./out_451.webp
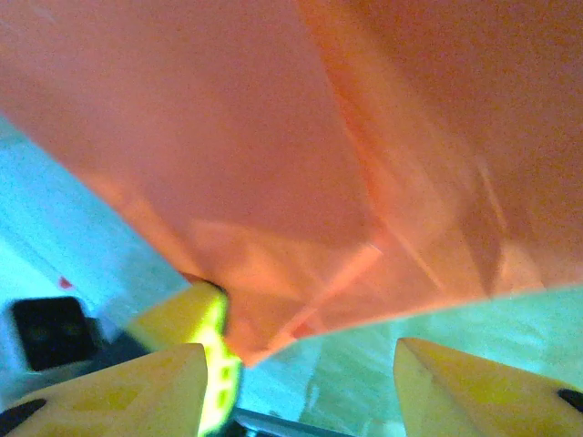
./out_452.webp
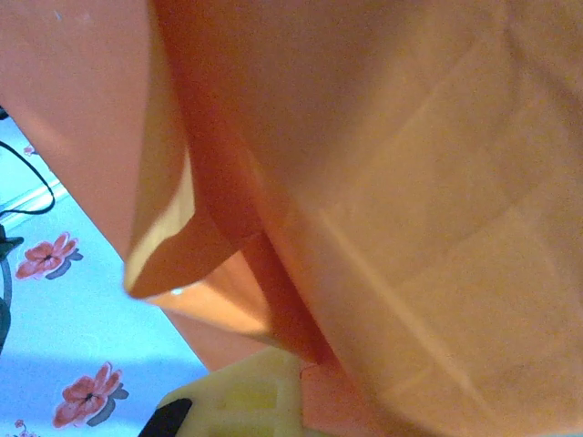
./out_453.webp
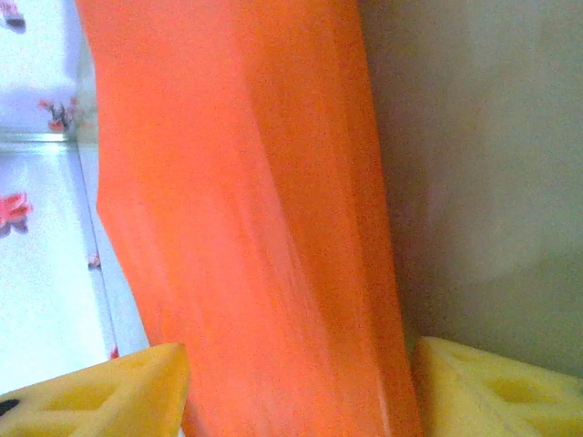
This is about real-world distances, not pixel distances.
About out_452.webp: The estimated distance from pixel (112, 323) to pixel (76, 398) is 0.128 m.
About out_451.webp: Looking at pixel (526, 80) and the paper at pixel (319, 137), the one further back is the paper at pixel (319, 137).
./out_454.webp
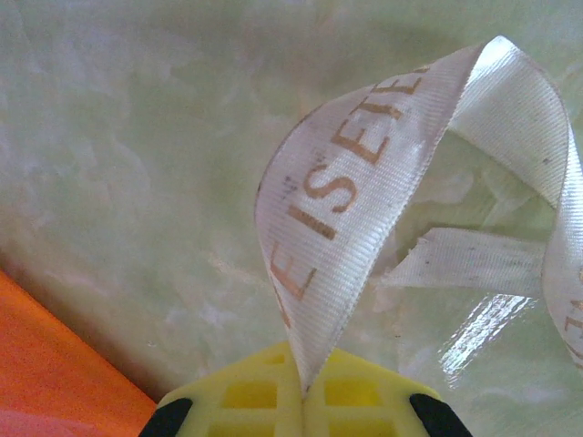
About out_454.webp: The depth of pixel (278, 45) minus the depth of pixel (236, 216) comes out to -0.032 m.
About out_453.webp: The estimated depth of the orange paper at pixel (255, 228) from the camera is 0.147 m.
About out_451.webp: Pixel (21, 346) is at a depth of 0.179 m.
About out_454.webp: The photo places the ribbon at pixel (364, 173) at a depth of 0.055 m.
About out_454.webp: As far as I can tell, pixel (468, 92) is 0.099 m from the camera.
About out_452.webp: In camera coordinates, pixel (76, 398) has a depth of 0.590 m.
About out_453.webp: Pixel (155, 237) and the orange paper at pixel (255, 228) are 0.116 m apart.
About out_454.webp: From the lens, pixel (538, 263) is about 0.116 m away.
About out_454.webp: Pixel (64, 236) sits 0.175 m from the camera.
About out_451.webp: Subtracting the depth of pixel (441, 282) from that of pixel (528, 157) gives -0.034 m.
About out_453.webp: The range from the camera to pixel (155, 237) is 0.235 m.
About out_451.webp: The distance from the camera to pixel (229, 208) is 0.128 m.
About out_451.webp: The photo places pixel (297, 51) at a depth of 0.081 m.
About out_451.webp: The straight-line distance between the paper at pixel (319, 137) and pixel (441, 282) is 0.055 m.
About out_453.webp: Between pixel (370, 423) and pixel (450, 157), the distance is 0.082 m.
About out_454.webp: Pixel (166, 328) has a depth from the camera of 0.184 m.
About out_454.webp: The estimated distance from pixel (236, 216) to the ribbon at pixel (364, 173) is 0.093 m.
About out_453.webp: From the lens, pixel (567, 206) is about 0.067 m away.
